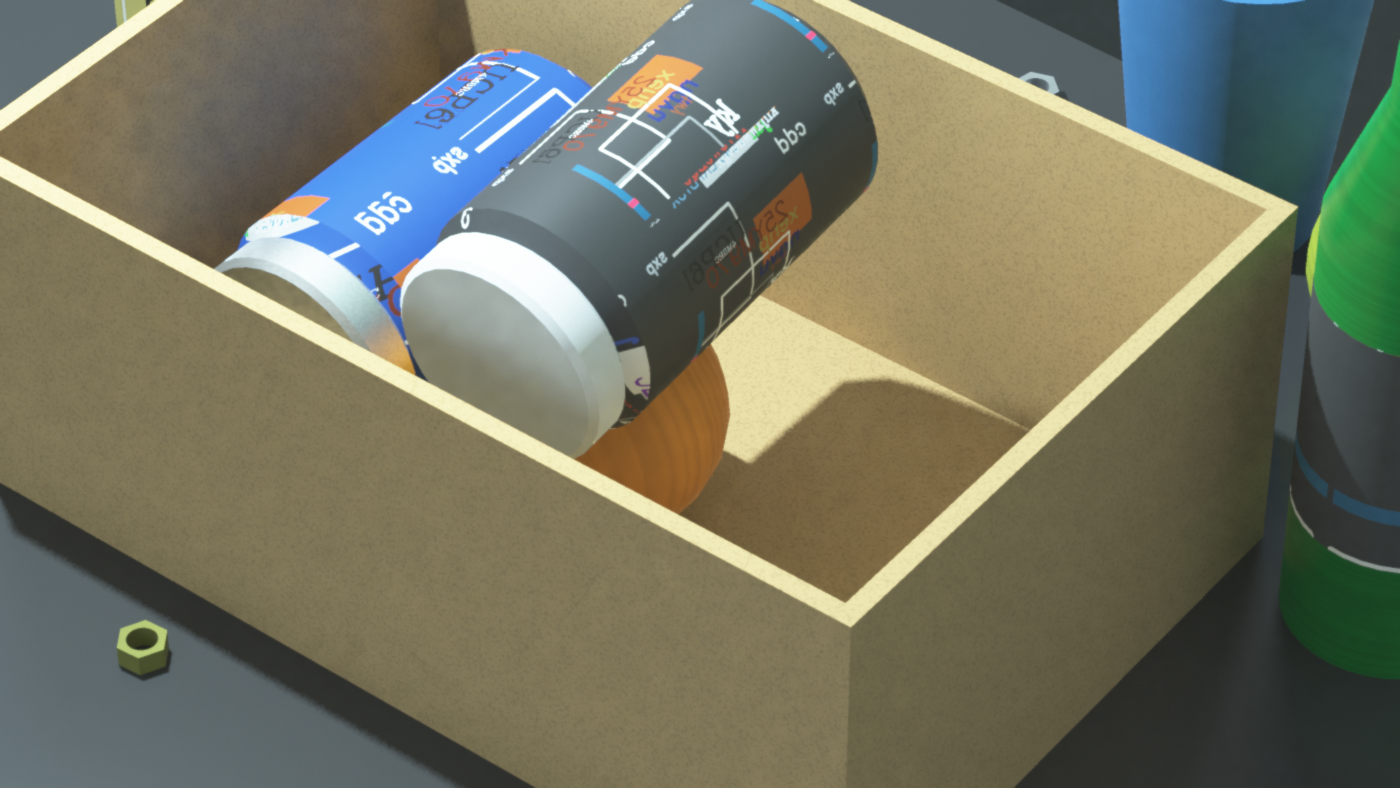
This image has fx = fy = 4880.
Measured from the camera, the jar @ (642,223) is 126 cm away.
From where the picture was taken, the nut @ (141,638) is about 134 cm away.
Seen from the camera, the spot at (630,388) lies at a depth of 126 cm.
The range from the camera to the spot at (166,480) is 133 cm.
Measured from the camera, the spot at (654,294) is 125 cm away.
